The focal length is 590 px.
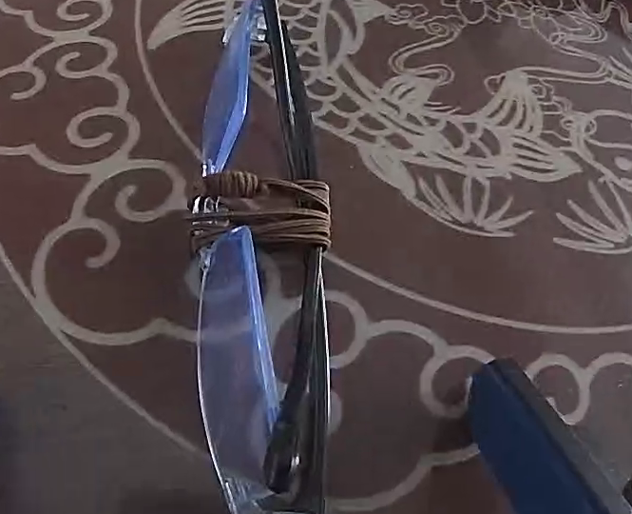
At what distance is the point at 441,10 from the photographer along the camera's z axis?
16.9cm

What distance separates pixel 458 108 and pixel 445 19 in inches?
1.46

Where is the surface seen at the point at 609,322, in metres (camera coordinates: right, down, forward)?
(0.070, 0.017, 0.126)

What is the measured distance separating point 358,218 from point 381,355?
32 mm

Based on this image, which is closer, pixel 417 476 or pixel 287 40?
pixel 417 476

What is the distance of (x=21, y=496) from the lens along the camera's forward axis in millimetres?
93

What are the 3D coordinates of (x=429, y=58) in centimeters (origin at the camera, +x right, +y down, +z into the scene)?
(3.3, -5.5, 15.8)

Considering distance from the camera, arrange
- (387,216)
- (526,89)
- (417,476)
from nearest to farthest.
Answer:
(417,476)
(387,216)
(526,89)

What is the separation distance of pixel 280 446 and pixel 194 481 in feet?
0.055

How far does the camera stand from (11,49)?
0.142 meters

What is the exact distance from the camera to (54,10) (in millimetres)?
151

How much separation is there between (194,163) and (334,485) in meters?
0.077

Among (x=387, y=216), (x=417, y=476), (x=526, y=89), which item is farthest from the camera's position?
(x=526, y=89)

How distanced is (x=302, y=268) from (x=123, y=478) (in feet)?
0.182

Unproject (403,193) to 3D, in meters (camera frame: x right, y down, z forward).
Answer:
(0.020, -0.014, 0.135)

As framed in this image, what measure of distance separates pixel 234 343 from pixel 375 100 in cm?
7.4

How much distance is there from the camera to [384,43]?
159 millimetres

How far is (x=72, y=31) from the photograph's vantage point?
14.7 centimetres

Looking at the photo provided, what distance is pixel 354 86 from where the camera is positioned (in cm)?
14.9

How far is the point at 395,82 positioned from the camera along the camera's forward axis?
152 mm

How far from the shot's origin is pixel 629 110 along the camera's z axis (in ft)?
0.528

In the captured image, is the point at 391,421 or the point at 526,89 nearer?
the point at 391,421
